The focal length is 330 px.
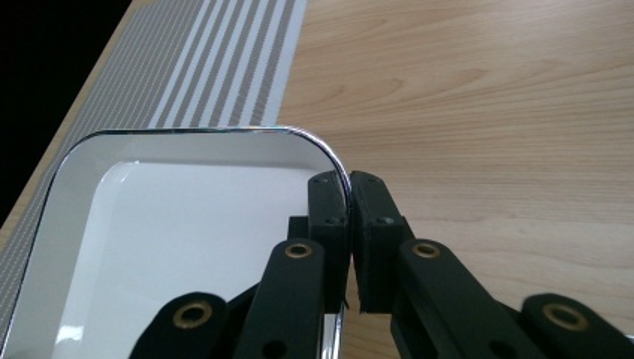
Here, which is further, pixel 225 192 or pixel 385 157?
pixel 385 157

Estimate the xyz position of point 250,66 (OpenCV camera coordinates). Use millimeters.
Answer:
(-60, -102, 294)

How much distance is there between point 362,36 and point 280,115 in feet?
0.292

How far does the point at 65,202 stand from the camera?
0.500 ft

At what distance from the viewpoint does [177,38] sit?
14.73 inches

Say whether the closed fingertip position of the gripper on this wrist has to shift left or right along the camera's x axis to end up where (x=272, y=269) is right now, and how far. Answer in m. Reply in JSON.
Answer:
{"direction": "left", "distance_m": 0.017}

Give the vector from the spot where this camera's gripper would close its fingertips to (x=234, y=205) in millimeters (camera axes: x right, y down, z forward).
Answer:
(-43, 5, 24)

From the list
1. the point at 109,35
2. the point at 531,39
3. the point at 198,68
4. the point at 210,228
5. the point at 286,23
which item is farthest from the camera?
the point at 109,35

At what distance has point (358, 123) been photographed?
21.8 centimetres

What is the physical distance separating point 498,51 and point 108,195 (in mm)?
237

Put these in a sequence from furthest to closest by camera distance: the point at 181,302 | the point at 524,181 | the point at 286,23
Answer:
the point at 286,23 → the point at 524,181 → the point at 181,302

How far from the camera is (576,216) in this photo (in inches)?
5.78

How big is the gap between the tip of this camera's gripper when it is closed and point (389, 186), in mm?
84

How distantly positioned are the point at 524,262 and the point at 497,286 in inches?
0.65

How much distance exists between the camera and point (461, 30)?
0.217 metres

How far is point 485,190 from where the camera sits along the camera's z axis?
16.8 cm

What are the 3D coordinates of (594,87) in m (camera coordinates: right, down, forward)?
(0.144, -0.048, 0.167)

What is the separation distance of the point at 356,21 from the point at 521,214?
0.628ft

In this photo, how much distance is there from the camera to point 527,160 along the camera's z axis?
0.165 meters

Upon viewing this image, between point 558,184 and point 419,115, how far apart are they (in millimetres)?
82

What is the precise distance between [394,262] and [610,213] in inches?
5.17

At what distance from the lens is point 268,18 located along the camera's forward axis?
31.5cm

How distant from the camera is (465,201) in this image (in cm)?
16.9

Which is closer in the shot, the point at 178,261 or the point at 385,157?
the point at 178,261

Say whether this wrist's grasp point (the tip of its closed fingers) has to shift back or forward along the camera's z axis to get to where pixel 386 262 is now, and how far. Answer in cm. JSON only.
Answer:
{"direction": "back", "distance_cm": 3.7}

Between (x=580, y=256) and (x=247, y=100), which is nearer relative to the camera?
(x=580, y=256)

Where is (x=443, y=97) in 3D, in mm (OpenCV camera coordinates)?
(79, -50, 201)
